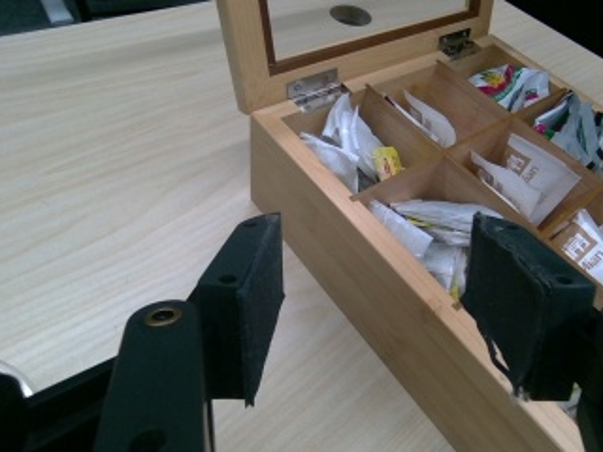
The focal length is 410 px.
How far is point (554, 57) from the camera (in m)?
0.490
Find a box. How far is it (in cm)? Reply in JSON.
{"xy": [421, 57], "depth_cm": 29.7}
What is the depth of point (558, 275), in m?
0.077
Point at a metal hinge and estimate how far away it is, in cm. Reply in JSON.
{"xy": [313, 91], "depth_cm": 25.0}
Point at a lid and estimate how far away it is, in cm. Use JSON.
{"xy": [294, 40], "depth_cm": 23.8}
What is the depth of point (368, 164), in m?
0.228
